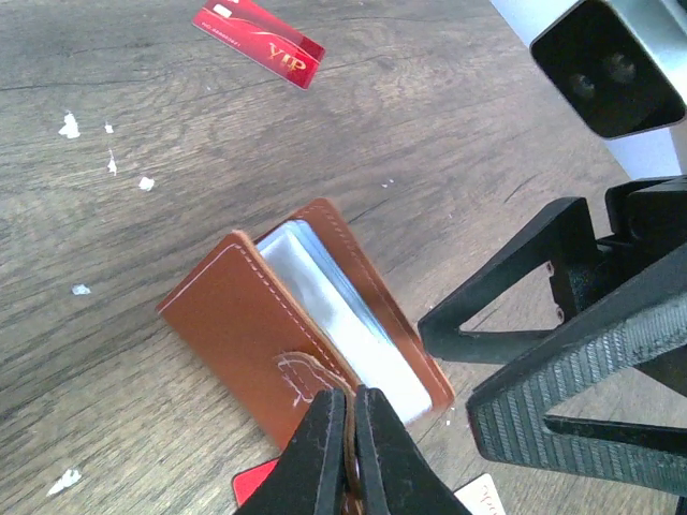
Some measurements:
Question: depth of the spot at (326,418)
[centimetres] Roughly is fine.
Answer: 8

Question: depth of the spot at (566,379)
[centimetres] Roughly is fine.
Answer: 9

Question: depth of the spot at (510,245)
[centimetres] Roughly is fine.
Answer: 16

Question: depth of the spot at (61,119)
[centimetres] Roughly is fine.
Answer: 21

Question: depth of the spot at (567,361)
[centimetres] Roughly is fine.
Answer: 9

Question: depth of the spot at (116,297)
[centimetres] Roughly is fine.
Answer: 19

